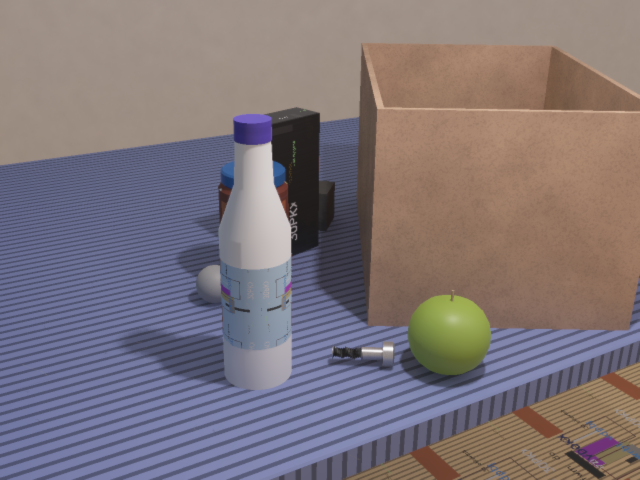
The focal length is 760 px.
Question: Estimate the camera's range to the bolt at pixel (368, 353). (in cm)
Answer: 68.7

Question: Depth of the ball at pixel (209, 284) from the viewer, in cm?
Answer: 78.0

Question: Which is nearest the camera out of the point at (535, 75) and the bottle at pixel (255, 265)?
Answer: bottle at pixel (255, 265)

Question: the depth at the point at (584, 287), in cm?
Answer: 74.2

Question: How far away does the point at (353, 98) sit from the point where this was shot, in cm?
Answer: 321.6

Question: Depth of the point at (534, 216) minus depth of the point at (238, 216), in cm?
Answer: 11.0

Question: Depth to the point at (86, 373), please. (in cm)
Answer: 67.7

